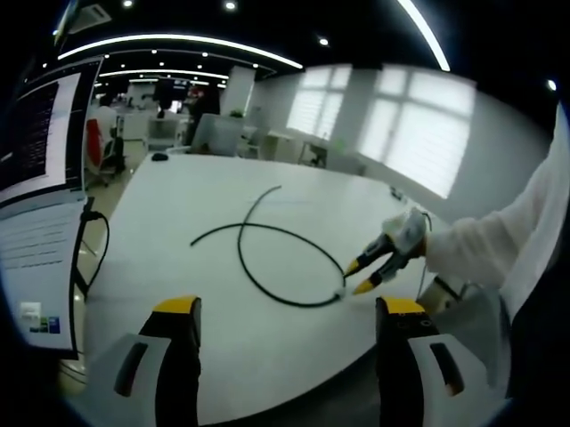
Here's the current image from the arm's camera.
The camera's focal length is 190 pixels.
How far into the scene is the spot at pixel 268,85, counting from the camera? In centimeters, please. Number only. 475
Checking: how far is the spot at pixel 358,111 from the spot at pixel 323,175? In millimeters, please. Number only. 2116
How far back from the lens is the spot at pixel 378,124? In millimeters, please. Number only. 2399
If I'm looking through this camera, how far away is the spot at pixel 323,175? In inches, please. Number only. 54
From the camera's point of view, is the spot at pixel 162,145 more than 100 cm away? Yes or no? Yes.
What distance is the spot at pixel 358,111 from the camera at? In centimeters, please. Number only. 264
